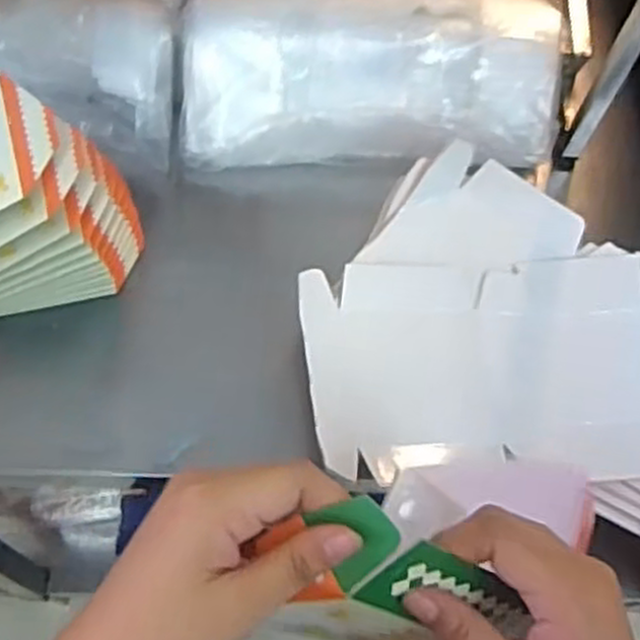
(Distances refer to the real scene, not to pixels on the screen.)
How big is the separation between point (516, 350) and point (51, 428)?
1.172 feet

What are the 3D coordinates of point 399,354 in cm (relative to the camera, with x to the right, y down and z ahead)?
(5.6, 2.7, 59.2)

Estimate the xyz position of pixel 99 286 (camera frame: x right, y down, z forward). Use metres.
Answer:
(-0.173, -0.025, 0.608)

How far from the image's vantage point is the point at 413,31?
2.209ft

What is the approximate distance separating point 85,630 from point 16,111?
371 millimetres

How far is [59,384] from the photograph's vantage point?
0.596m

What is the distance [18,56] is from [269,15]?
20.7 cm

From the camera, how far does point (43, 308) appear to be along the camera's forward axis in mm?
612

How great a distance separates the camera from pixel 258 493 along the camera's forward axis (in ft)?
0.941

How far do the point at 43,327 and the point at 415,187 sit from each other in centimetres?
31.5

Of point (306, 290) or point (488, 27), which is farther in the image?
point (488, 27)

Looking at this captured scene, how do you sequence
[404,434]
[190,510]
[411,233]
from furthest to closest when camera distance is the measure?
[411,233] → [404,434] → [190,510]

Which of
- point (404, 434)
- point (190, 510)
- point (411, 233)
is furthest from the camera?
point (411, 233)

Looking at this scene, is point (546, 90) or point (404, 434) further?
point (546, 90)

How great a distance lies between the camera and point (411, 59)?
67.5 cm

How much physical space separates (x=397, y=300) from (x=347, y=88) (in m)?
0.198

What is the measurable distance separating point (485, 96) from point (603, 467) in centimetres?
31.4

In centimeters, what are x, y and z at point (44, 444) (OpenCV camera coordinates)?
(-20.9, 9.5, 58.0)

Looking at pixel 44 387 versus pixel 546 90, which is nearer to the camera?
pixel 44 387

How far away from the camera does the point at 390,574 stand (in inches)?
11.75

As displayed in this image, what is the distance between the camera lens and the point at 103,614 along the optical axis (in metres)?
0.285

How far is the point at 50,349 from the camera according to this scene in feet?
1.988

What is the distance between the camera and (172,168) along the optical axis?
690mm
